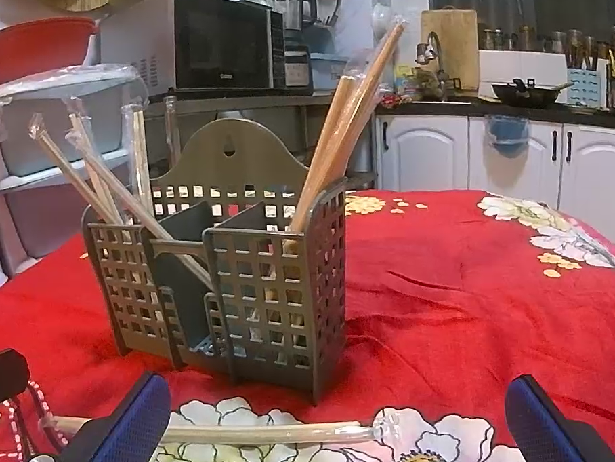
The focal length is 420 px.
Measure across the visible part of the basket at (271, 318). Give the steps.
True size ≈ 17.4 cm
Edges: (194, 366), (250, 120)
Apparent size = √((250 − 194)² + (366 − 120)²) = 252 px
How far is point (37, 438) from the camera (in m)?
0.19
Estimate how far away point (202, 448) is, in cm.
20.1
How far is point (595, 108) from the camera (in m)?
1.72
